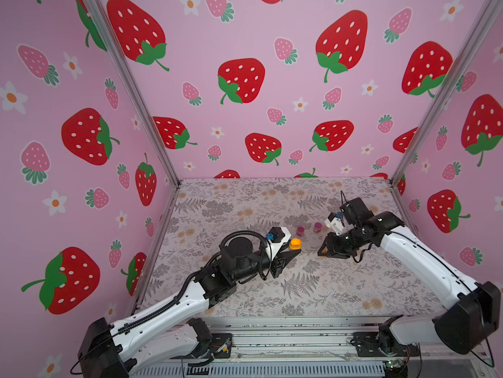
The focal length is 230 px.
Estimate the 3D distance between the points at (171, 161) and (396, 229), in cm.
105.5
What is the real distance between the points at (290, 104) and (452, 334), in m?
0.88
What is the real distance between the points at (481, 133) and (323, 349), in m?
0.88
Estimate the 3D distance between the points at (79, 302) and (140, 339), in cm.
38.0
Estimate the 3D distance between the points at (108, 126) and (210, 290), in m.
0.66
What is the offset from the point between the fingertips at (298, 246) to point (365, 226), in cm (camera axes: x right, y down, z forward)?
15.6, -6.9, -9.8
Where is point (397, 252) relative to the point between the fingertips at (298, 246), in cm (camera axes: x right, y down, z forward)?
21.0, -1.5, -14.6
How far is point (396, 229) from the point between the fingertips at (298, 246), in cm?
26.0
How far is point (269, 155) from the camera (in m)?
1.15
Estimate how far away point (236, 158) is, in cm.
117.0
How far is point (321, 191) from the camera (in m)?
1.20
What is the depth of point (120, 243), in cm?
82.5
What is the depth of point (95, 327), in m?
0.42
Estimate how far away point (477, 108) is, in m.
0.77
